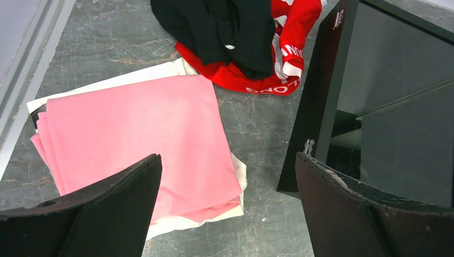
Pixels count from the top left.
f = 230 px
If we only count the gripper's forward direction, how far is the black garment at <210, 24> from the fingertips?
26.7 centimeters.

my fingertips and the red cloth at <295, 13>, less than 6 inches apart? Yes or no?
No.

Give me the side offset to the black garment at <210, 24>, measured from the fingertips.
2.7 centimeters to the left.

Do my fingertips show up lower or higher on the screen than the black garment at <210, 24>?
Lower.

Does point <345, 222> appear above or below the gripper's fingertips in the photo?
Below.

